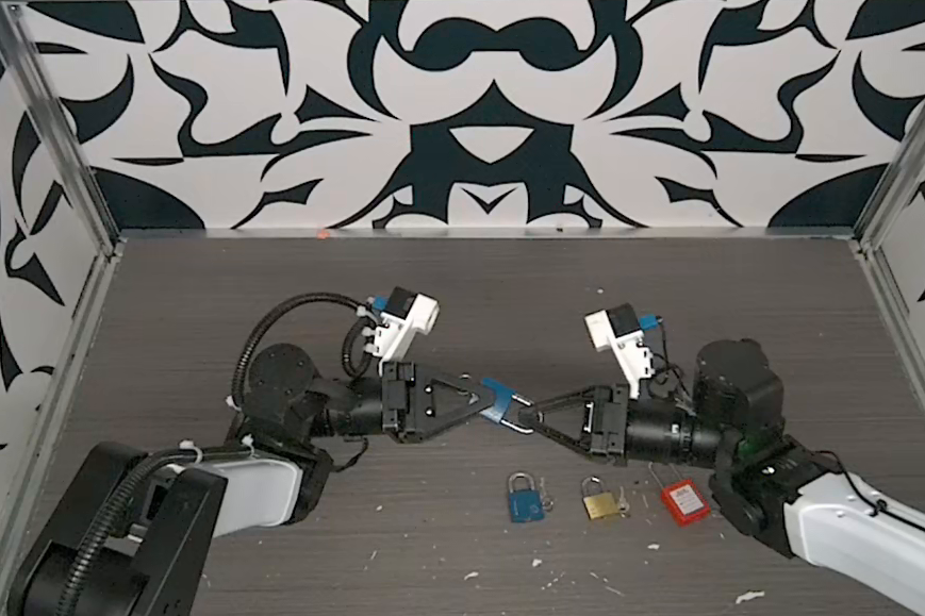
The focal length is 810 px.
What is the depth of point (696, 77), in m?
1.089
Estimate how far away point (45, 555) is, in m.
0.500
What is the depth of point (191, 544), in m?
0.509
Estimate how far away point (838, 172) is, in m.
1.209
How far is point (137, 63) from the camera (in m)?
1.050
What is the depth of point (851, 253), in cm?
125.2
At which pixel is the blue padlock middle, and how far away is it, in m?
(527, 504), 0.950 m
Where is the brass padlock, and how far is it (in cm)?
(598, 502), 96.4 cm
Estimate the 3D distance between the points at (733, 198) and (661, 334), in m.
0.587
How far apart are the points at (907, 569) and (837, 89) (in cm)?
77.4
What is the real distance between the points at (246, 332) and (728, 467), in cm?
41.7
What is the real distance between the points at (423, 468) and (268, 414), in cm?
33.5
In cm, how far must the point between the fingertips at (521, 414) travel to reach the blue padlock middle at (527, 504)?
22.6
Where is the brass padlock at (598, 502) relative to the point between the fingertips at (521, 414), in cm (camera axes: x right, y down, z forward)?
11.0, 12.9, 19.8
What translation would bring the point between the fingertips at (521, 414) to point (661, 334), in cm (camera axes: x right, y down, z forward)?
13.0, -7.6, -1.2
